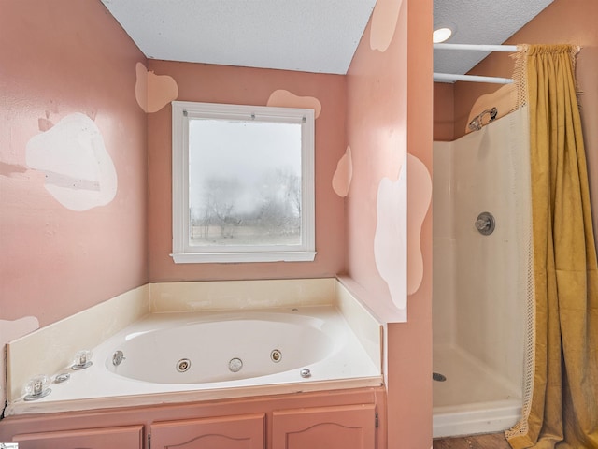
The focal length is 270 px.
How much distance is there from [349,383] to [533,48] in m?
1.77

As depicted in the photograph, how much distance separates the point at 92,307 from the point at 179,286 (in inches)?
21.8

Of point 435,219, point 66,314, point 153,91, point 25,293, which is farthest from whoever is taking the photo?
point 435,219

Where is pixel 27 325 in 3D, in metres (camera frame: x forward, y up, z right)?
(0.94, -0.35, -0.96)

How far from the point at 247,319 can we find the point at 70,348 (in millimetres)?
852

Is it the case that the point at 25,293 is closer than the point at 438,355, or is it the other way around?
the point at 25,293

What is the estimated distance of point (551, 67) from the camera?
4.24 feet

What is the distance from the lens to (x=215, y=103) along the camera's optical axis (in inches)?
71.6

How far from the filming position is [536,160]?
4.23ft

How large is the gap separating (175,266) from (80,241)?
668 mm

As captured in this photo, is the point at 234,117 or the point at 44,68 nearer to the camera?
the point at 44,68

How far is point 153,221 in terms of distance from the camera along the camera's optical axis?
1.77m

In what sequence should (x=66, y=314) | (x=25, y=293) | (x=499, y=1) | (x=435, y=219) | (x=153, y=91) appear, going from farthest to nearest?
1. (x=435, y=219)
2. (x=153, y=91)
3. (x=499, y=1)
4. (x=66, y=314)
5. (x=25, y=293)

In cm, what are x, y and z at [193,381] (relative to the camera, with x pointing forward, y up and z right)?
(156, -92, -62)

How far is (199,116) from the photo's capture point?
1.81 metres

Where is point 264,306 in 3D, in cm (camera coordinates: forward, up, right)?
(184, -56, -24)

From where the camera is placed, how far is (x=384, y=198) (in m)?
1.20

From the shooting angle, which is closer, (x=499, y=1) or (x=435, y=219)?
(x=499, y=1)

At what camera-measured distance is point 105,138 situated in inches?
52.7

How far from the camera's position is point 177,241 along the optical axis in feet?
5.85

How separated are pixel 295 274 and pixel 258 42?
1495 millimetres

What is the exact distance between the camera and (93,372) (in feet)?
3.48

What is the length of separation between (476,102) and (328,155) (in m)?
1.14
